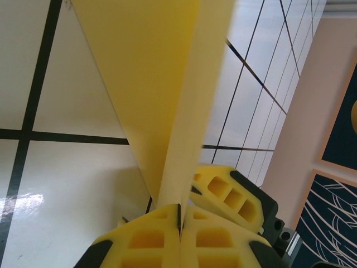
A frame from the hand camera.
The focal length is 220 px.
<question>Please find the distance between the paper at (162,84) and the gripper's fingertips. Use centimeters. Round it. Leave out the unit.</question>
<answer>9</answer>
